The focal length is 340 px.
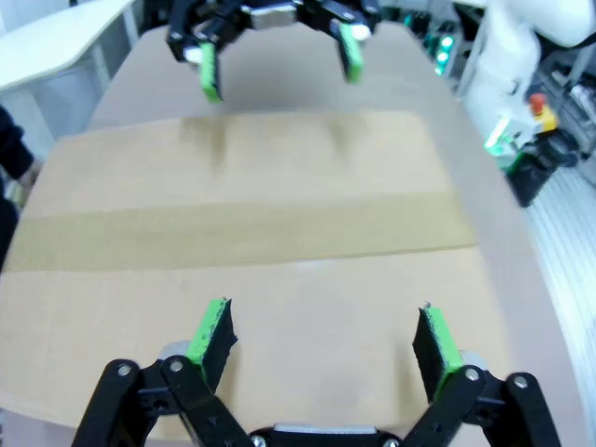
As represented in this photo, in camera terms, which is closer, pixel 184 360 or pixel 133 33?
pixel 184 360

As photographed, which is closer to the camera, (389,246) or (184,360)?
(184,360)

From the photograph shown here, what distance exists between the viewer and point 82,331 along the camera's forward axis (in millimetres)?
169

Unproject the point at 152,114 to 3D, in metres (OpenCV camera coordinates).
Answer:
(-0.211, -0.159, 0.450)

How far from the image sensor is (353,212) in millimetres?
226

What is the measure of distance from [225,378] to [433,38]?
2.020 m

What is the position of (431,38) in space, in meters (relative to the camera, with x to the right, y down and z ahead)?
(0.736, -1.028, 1.603)

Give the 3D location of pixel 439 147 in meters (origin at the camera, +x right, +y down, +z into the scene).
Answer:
(0.190, -0.102, 0.425)

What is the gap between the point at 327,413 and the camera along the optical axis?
0.156m

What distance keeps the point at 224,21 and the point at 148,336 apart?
206 millimetres

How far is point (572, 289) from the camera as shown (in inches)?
17.61

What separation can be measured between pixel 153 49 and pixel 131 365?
26.30 inches

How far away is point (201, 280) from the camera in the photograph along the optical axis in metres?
0.194

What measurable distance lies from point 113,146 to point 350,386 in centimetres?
26.0

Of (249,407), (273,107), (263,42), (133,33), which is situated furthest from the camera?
(133,33)

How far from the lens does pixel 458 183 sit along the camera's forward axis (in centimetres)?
38.8

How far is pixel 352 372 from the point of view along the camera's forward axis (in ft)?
0.551

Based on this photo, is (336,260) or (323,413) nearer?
(323,413)

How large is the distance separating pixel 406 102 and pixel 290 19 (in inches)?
12.50

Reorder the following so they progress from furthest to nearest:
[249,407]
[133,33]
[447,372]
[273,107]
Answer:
[133,33], [273,107], [249,407], [447,372]

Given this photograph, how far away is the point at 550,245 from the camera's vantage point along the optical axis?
50.2 centimetres

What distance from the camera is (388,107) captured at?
1.540 ft

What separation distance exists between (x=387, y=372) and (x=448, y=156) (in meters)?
0.336
